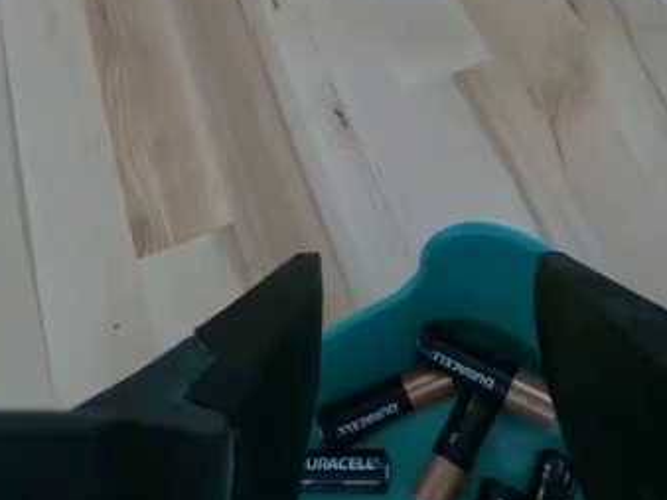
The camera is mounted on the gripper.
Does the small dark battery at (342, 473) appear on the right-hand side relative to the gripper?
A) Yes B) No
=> B) No
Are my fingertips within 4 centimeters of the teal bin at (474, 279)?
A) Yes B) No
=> B) No
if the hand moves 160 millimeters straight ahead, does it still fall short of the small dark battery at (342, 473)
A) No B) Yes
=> A) No
